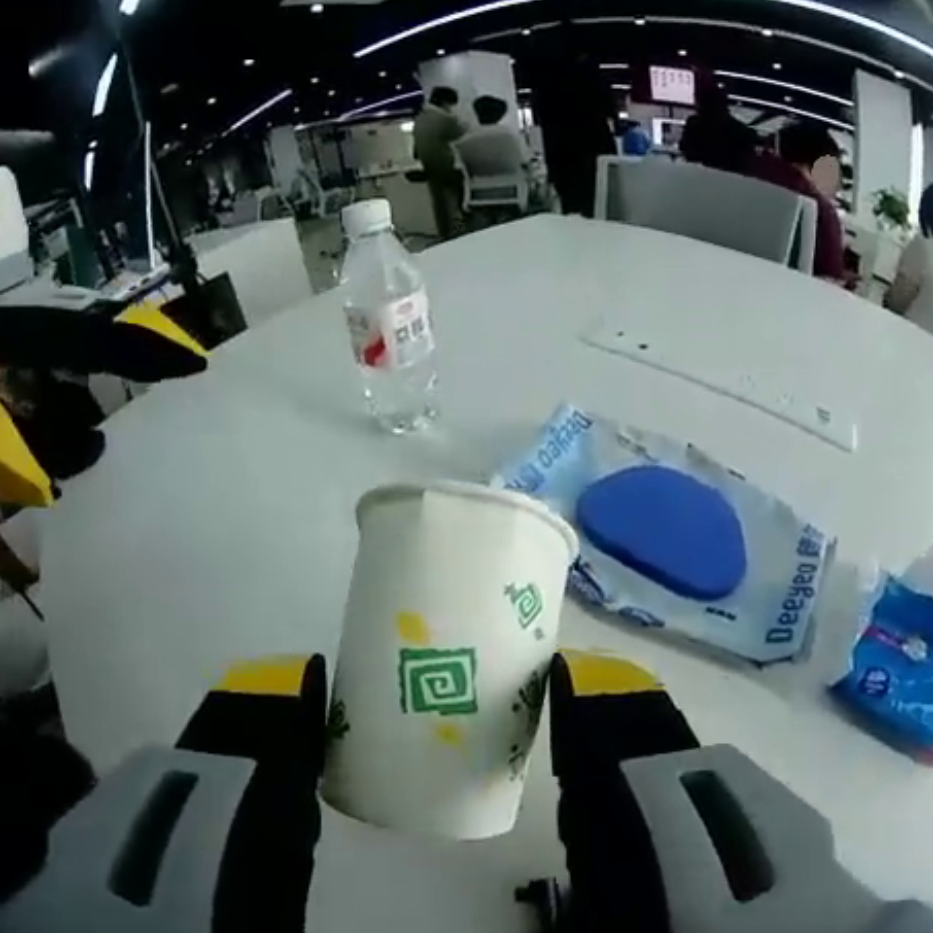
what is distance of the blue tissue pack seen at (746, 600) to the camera 18.4cm, roughly.
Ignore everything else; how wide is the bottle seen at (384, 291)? Somewhere near 5.5cm.
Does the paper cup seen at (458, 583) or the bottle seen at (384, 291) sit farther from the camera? The bottle is further.
